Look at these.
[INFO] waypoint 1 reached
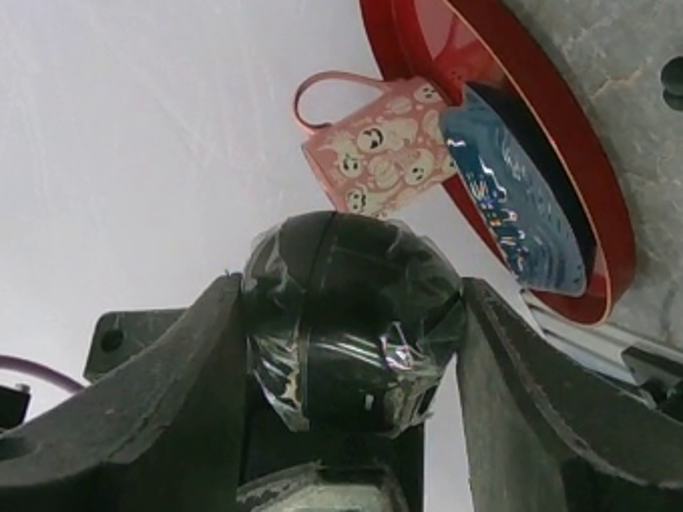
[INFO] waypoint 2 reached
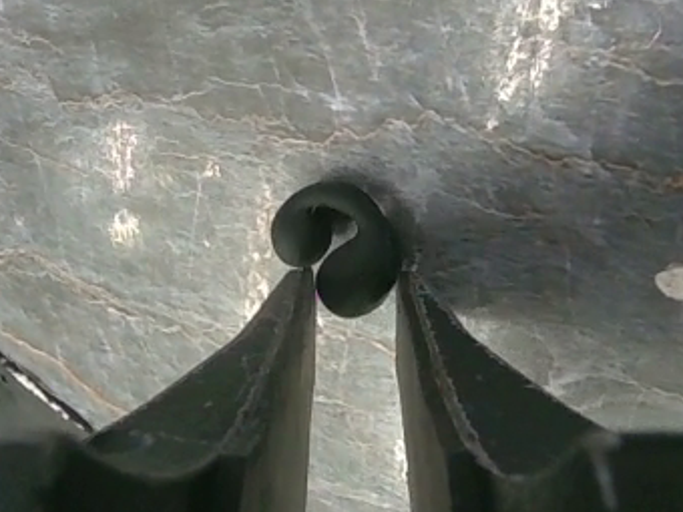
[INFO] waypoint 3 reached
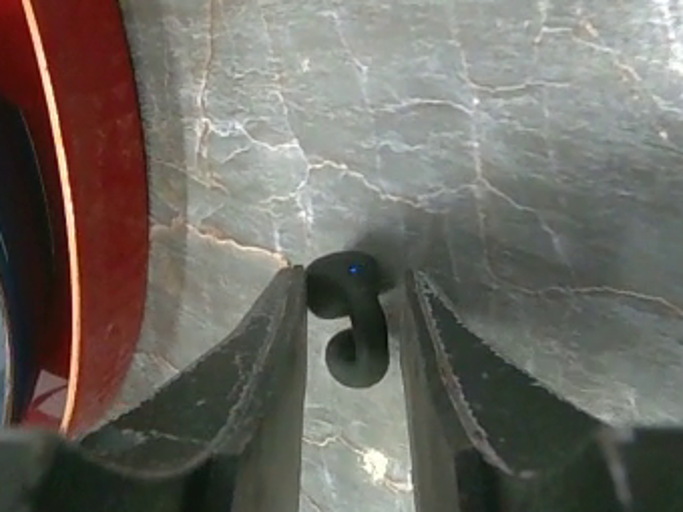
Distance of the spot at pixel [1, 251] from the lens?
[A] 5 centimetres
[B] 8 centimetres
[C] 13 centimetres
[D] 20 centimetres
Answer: [D]
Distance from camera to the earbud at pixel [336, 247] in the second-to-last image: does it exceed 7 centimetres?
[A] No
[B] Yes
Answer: [B]
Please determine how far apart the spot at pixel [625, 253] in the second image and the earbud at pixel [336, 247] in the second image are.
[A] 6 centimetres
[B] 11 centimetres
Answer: [A]
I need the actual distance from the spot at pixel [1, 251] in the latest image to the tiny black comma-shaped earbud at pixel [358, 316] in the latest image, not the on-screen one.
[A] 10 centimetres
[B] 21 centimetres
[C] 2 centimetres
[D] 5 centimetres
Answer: [A]
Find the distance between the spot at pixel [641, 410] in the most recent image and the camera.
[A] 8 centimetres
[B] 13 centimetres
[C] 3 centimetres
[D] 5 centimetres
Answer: [B]
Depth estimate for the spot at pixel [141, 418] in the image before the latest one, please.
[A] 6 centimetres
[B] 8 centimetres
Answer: [B]
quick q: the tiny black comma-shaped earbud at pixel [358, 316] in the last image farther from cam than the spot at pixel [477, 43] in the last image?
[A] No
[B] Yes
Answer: [B]
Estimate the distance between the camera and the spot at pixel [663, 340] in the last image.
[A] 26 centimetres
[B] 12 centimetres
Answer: [B]
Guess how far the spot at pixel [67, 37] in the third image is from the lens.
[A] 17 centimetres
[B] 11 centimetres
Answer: [A]
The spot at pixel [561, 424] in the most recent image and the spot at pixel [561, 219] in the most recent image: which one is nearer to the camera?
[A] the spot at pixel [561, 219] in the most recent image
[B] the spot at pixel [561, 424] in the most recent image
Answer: [B]
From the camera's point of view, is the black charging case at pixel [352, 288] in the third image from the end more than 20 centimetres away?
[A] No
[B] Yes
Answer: [A]
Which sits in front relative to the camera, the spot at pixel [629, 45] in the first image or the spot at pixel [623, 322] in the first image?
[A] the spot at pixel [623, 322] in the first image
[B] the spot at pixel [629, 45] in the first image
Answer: [B]
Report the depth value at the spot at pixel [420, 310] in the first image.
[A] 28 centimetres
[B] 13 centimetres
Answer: [B]
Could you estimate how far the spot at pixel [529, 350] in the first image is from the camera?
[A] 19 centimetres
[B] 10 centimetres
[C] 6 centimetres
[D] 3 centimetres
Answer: [B]
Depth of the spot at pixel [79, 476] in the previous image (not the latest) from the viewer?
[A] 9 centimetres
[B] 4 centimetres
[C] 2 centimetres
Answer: [B]
